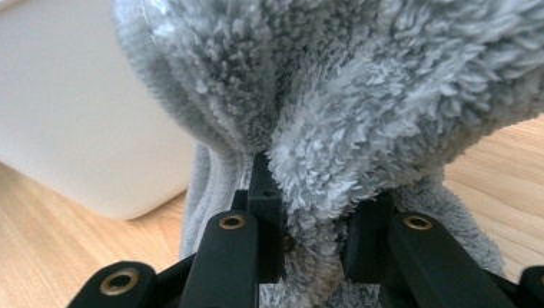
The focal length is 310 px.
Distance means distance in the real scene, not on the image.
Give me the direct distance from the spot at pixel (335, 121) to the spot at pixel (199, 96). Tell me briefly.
Estimated: 3.4 cm.
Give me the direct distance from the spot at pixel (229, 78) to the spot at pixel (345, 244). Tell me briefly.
Estimated: 5.1 cm.
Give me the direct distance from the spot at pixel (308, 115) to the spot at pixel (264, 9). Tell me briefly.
Estimated: 2.6 cm.
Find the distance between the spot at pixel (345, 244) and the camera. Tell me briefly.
Maybe 8.0 cm.
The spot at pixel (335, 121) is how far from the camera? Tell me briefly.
7.2 cm or so.
